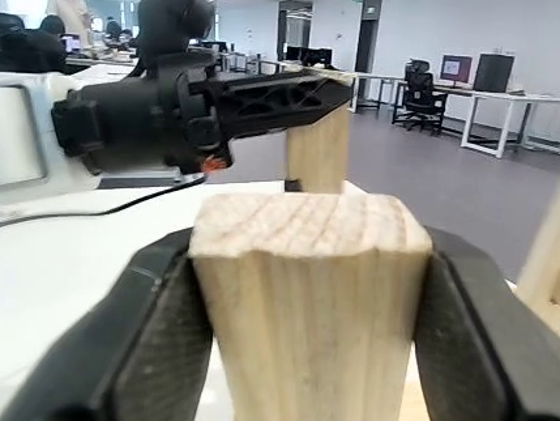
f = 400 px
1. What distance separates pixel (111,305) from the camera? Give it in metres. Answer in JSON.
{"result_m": 0.065}
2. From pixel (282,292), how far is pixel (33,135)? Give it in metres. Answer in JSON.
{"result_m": 0.177}
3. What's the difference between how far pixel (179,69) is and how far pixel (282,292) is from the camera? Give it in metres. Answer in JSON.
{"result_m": 0.124}
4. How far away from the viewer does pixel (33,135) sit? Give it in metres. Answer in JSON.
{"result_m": 0.199}
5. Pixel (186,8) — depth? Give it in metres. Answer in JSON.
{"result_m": 0.202}
